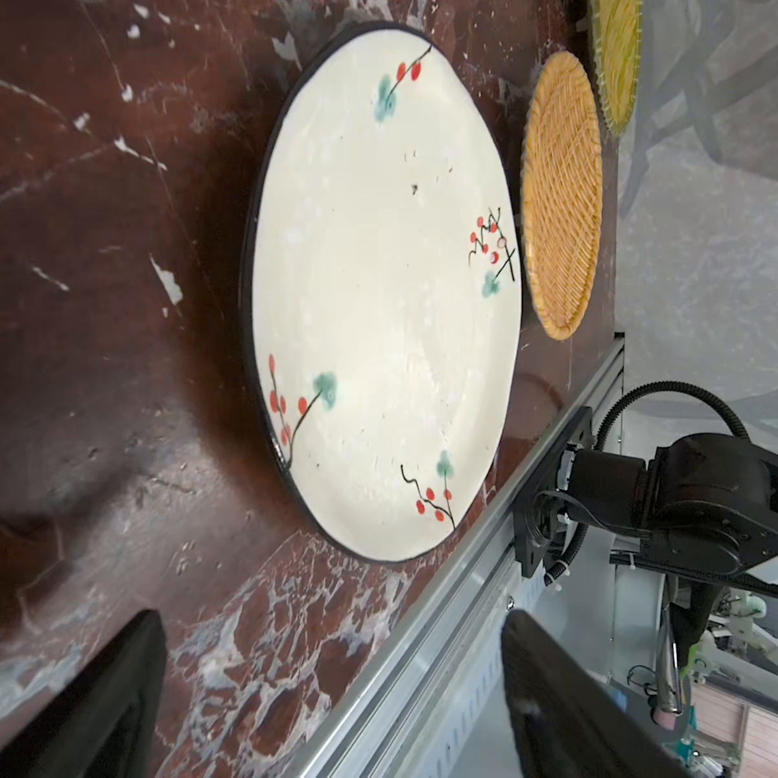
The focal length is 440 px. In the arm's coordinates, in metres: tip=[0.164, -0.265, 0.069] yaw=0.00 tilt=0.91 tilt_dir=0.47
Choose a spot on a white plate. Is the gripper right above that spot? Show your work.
White plate: at (382, 277)
Going straight down, the gripper lands at: (189, 550)
Gap right in the image: about 0.087 m
Gap up in the image: about 0.084 m
Image right, in the arm's axes = (cos(yaw), sin(yaw)) = (cos(0.00), sin(0.00)) = (1.000, 0.000)
Image up, in the arm's axes = (-sin(yaw), cos(yaw)) = (0.000, 1.000)
Move = gap right * image right + gap up * image up = 0.087 * (1.000, 0.000) + 0.084 * (0.000, 1.000) = (0.087, 0.084) m
Target = tip + move = (0.164, -0.265) + (0.087, 0.084) = (0.251, -0.181) m
Length of the move = sqrt(0.087^2 + 0.084^2) = 0.121 m
Lined up (within 0.02 m)? 0.121 >= 0.02, so no
